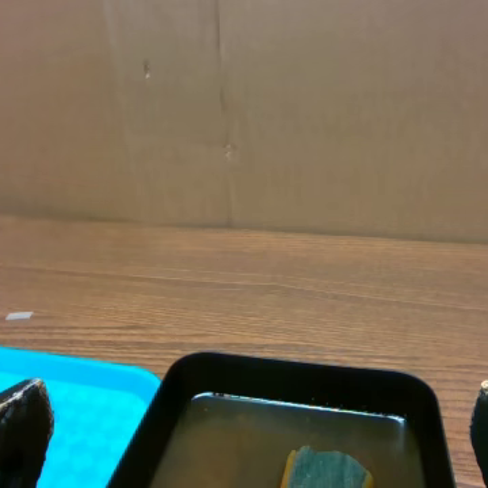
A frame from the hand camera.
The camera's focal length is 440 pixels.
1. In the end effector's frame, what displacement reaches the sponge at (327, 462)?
right 40 millimetres, then down 154 millimetres, then forward 109 millimetres
